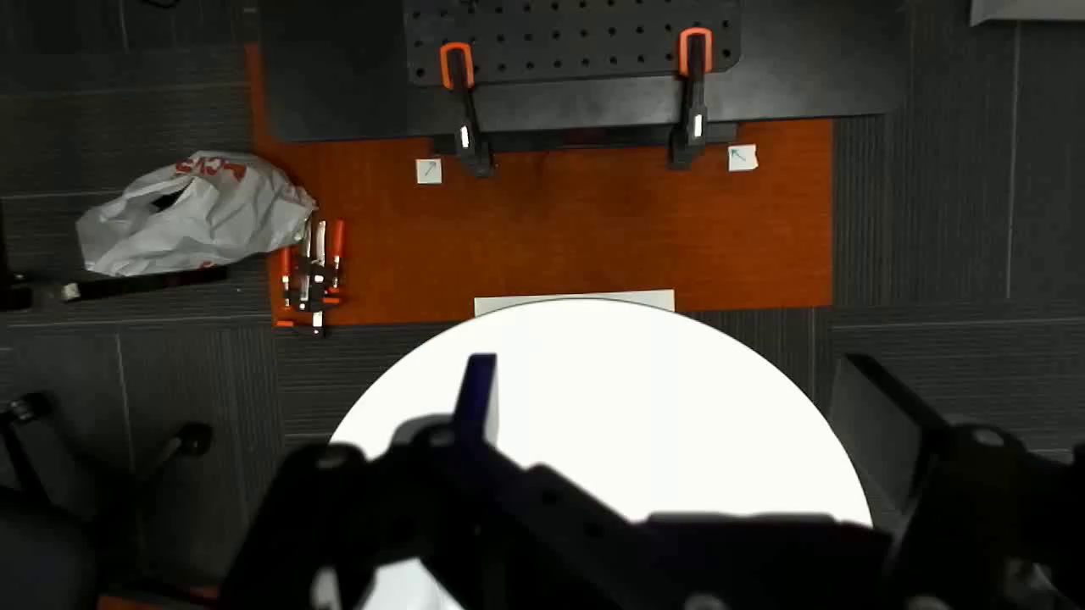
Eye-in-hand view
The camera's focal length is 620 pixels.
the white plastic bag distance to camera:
112.1cm
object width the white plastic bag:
21.4cm
